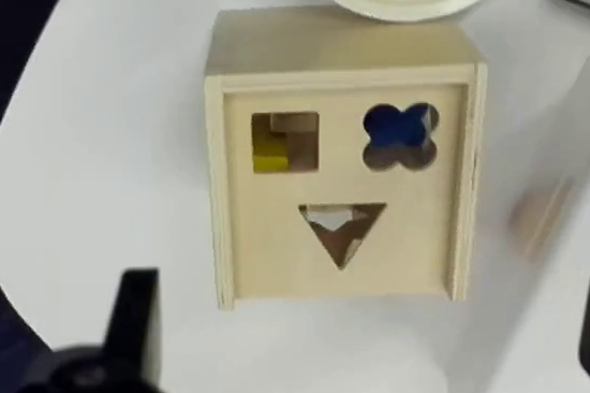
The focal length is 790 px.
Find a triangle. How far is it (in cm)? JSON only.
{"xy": [338, 220], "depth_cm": 42.9}
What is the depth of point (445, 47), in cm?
39.5
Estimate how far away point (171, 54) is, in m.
0.516
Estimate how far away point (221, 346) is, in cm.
61.8
